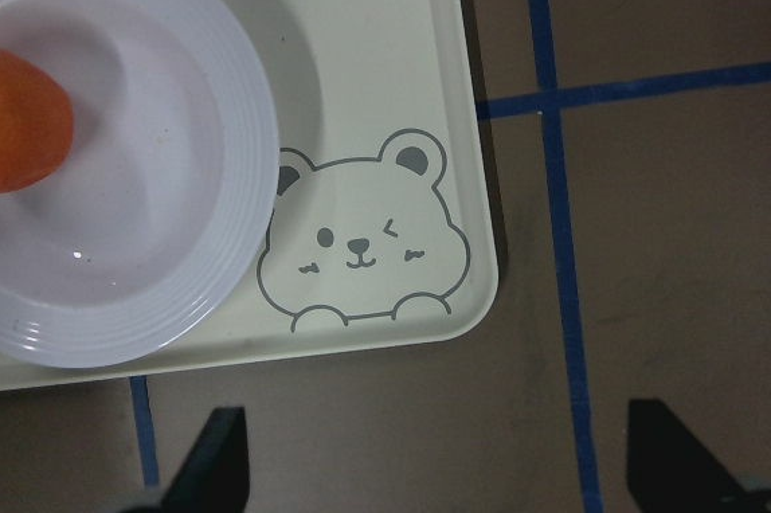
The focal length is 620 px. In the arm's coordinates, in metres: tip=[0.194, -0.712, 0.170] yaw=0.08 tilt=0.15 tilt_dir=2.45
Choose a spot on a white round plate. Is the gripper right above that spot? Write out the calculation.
White round plate: pixel (86, 267)
Going straight down, the gripper lands at: (447, 304)
Gap right in the picture ≈ -0.200 m
Gap up in the picture ≈ 0.021 m
Picture right, in the arm's axes = (cos(yaw), sin(yaw)) = (cos(0.08), sin(0.08)) = (0.997, 0.080)
Picture up, in the arm's axes = (-sin(yaw), cos(yaw)) = (-0.080, 0.997)
Move = gap right · picture right + gap up · picture up = -0.200 · (0.997, 0.080) + 0.021 · (-0.080, 0.997) = (-0.201, 0.005) m
Target = tip + move = (0.194, -0.712) + (-0.201, 0.005) = (-0.007, -0.707) m
Distance to move = √((-0.201)² + 0.005²) = 0.201 m
Lined up (within 0.02 m)? 0.201 ≥ 0.02, so no
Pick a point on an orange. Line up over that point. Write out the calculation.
Orange: pixel (12, 110)
Going straight down, the gripper lands at: (447, 304)
Gap right in the picture ≈ -0.197 m
Gap up in the picture ≈ 0.101 m
Picture right, in the arm's axes = (cos(yaw), sin(yaw)) = (cos(0.08), sin(0.08)) = (0.997, 0.080)
Picture up, in the arm's axes = (-sin(yaw), cos(yaw)) = (-0.080, 0.997)
Move = gap right · picture right + gap up · picture up = -0.197 · (0.997, 0.080) + 0.101 · (-0.080, 0.997) = (-0.204, 0.085) m
Target = tip + move = (0.194, -0.712) + (-0.204, 0.085) = (-0.010, -0.627) m
Distance to move = √((-0.204)² + 0.085²) = 0.221 m
Lined up before moving (within 0.02 m)? 0.221 ≥ 0.02, so no
